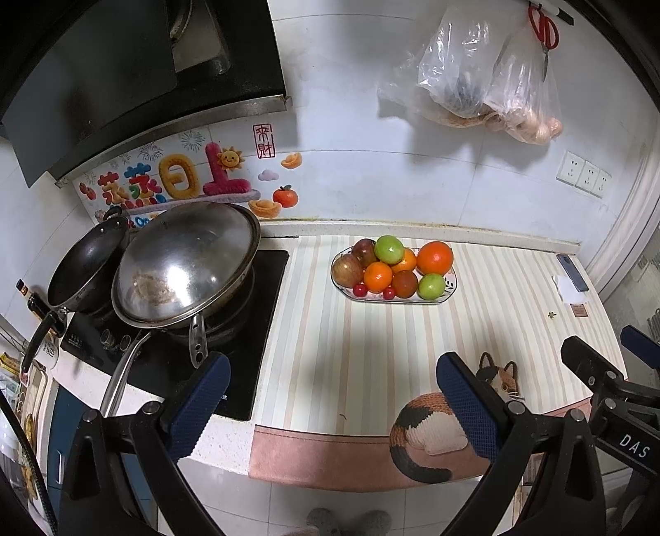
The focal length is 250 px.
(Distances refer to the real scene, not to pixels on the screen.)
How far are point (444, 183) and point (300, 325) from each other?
17.67 inches

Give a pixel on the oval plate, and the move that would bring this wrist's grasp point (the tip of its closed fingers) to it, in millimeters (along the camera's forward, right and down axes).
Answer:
(448, 291), offset (364, 247, -11)

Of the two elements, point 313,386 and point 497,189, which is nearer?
point 313,386

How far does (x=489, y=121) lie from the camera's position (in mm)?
310

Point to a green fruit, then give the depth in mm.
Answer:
(389, 248), 478 mm

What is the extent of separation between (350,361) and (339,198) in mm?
367

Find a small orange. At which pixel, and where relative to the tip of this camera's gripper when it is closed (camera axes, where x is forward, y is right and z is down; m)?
(376, 276), offset (0.353, 0.088, -0.042)

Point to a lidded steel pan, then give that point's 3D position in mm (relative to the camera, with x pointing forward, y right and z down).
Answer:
(185, 263), at (345, -226, -26)

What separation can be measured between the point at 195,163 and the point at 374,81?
444 millimetres

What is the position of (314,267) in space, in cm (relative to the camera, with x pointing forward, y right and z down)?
(57.8, -3.9, -2.9)

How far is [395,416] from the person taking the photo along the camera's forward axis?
14.15 inches

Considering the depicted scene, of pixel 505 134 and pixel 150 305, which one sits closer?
pixel 150 305

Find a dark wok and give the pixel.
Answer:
(88, 272)

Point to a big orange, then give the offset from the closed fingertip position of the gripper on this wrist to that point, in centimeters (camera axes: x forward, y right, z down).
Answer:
[435, 259], offset (36.3, 21.6, -7.9)

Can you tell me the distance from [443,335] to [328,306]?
238 mm

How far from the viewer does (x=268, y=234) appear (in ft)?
2.146

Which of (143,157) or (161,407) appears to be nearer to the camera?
(161,407)

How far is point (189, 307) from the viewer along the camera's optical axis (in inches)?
12.64

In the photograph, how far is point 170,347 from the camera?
43.9cm

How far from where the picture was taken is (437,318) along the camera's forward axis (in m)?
0.477

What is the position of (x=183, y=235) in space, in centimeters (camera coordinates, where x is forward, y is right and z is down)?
(36.8, -25.0, -7.6)

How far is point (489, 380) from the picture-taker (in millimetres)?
380

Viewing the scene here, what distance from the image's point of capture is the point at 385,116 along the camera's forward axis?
0.409 m
